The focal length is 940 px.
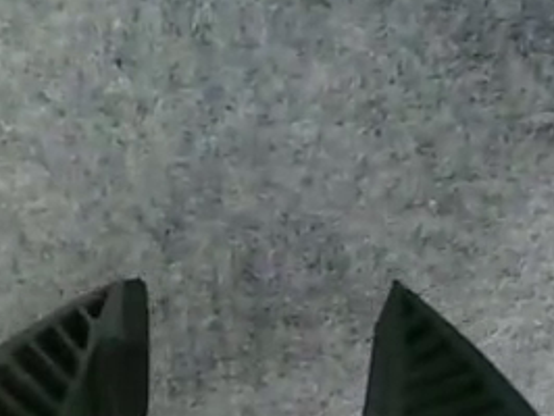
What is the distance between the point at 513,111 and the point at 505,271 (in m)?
0.043

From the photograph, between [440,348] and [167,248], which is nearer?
[440,348]

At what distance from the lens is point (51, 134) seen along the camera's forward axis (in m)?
0.221

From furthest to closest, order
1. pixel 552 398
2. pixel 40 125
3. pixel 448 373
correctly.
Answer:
pixel 552 398, pixel 40 125, pixel 448 373

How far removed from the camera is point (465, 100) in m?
0.225

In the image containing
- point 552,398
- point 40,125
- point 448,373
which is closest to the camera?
point 448,373

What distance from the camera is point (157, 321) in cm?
24.5

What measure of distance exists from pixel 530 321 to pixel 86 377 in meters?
0.164

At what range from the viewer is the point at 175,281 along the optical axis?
0.240 m

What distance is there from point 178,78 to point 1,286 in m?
0.072

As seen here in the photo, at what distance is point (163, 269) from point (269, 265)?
27 millimetres

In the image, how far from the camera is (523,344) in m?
0.254

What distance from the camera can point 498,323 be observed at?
251 mm

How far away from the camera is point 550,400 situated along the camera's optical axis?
10.30 inches

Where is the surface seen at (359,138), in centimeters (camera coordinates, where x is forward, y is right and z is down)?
(22.7, 2.0, -1.7)

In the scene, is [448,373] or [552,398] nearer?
[448,373]

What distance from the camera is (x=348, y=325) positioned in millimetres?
248

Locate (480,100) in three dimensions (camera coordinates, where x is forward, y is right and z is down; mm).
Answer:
(226, 48, -26)

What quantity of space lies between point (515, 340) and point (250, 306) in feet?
0.229

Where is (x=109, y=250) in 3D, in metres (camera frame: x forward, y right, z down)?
(0.235, -0.042, 0.011)

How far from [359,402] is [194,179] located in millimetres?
77

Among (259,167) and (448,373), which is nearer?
(448,373)

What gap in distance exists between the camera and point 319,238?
0.237 metres
